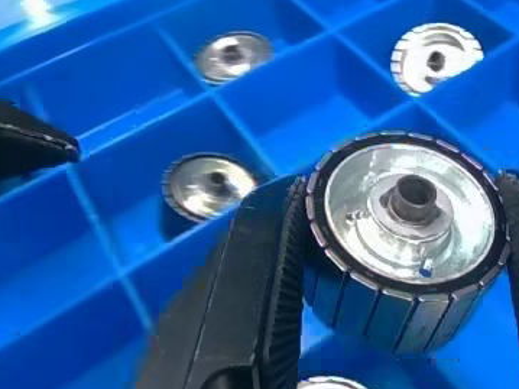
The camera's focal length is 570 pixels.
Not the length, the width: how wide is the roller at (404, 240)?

Probably around 3.1 cm.

